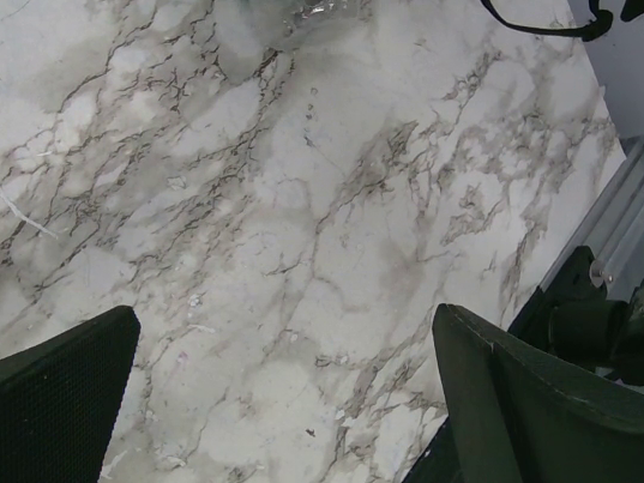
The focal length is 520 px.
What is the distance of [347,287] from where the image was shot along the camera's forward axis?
0.368 metres

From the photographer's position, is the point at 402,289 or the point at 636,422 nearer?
the point at 636,422

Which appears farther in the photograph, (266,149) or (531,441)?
(266,149)

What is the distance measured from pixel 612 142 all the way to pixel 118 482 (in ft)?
2.018

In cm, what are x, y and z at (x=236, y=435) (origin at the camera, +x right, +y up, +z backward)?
(-5.2, -11.8, -31.1)

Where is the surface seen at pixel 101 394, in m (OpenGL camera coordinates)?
(-0.053, -0.037, -0.122)

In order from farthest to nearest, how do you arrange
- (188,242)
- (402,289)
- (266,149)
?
(402,289) → (266,149) → (188,242)

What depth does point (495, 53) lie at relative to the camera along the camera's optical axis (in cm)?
48.8

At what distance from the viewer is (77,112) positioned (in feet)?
0.879

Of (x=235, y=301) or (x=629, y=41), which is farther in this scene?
(x=629, y=41)

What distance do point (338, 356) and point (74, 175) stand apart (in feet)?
0.668

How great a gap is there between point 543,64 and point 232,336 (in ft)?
1.411

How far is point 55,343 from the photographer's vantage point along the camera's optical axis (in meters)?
0.108

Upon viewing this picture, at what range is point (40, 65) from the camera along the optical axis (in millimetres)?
258

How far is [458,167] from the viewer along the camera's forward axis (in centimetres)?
44.7

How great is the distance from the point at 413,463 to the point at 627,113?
514 mm

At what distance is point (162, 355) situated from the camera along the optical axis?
287 millimetres

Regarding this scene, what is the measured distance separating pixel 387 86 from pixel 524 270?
0.225 meters

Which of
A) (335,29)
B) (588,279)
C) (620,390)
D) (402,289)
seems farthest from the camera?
(588,279)

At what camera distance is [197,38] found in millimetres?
310

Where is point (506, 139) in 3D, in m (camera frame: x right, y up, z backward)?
(0.172, 0.095, -0.490)

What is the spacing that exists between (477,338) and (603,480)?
4.9cm

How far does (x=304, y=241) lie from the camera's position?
34.9cm
